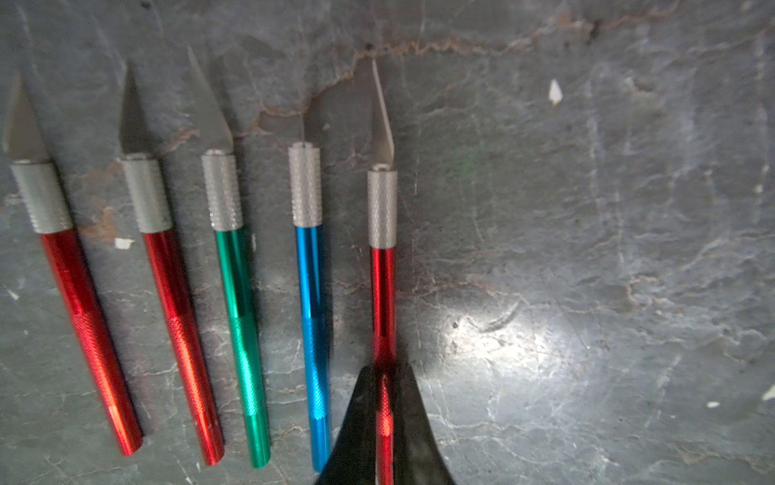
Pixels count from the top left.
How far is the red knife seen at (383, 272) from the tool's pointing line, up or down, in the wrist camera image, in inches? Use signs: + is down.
-1.7

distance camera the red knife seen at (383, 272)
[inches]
3.2

